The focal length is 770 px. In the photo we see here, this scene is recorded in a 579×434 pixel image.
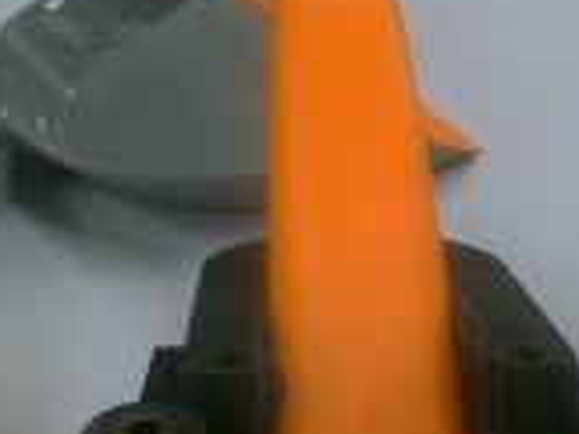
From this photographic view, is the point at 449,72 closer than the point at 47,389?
No

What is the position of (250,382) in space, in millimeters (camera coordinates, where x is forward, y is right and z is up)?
(74, -4, -16)

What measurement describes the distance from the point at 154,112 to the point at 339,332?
251mm

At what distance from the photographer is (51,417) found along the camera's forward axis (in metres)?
0.21

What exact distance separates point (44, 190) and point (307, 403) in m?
0.23

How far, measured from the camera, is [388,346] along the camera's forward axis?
81 mm

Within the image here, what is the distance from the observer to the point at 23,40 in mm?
313

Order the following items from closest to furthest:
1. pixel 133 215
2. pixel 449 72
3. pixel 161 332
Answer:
pixel 161 332 → pixel 133 215 → pixel 449 72

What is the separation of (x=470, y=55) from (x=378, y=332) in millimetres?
282

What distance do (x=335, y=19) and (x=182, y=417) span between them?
5.2 cm

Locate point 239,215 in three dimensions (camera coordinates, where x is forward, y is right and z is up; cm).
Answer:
(27.4, -1.8, 0.0)

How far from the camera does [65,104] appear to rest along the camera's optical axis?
314 mm

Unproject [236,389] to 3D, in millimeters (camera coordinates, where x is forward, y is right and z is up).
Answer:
(74, -5, -17)

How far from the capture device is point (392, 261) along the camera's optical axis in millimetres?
85

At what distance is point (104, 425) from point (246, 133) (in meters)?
0.24

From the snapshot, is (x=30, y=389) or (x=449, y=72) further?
(x=449, y=72)

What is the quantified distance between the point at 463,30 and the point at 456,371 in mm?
300

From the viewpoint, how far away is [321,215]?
0.09 m

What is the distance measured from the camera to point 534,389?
0.242ft

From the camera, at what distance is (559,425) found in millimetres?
74

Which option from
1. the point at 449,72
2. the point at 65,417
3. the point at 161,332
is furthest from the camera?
the point at 449,72

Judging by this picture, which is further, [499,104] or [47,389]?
[499,104]

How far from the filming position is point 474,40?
1.149 feet
